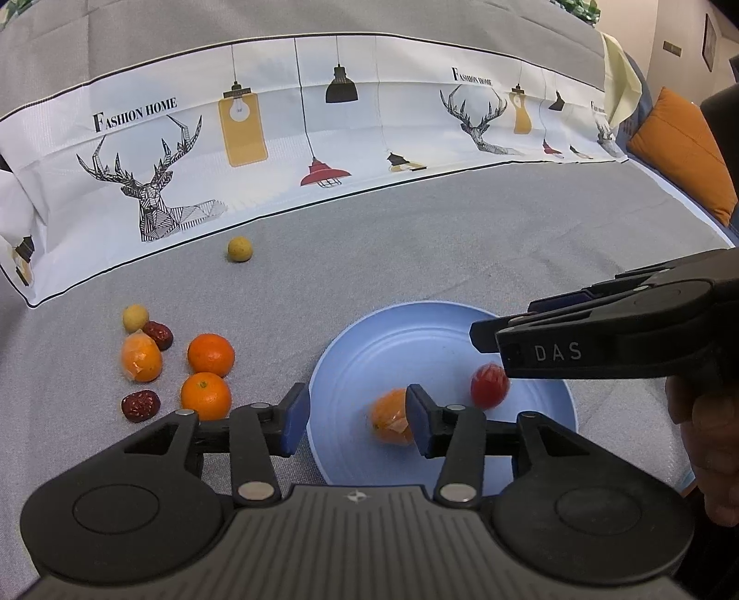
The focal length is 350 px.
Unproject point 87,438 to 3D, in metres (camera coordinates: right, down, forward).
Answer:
(-0.219, 0.106, 0.196)

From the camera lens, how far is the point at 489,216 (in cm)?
44.4

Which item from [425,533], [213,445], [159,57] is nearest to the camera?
[425,533]

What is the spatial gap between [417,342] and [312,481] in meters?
0.140

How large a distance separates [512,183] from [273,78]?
1.412 feet

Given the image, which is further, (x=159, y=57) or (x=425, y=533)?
(x=159, y=57)

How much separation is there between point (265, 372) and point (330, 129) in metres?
0.417

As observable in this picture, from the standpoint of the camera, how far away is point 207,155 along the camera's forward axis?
43.0cm

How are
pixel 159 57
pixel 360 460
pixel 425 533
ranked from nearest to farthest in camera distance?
pixel 425 533 < pixel 360 460 < pixel 159 57

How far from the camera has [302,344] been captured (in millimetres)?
285

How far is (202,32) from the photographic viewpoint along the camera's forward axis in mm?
334

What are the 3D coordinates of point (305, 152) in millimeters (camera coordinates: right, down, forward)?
(-85, -242, 492)

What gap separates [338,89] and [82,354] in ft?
1.684

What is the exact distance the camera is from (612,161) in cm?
76.7

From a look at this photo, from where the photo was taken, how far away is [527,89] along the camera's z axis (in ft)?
2.051

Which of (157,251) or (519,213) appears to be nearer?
(157,251)

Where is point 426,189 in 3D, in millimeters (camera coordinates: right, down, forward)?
(98, -175, 484)

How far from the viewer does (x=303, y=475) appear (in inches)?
8.05

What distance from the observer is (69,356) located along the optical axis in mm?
246

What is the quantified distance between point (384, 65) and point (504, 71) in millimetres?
314

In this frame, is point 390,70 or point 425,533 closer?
point 425,533

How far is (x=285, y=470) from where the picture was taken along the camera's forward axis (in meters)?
0.206

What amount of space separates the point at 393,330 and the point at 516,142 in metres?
0.655
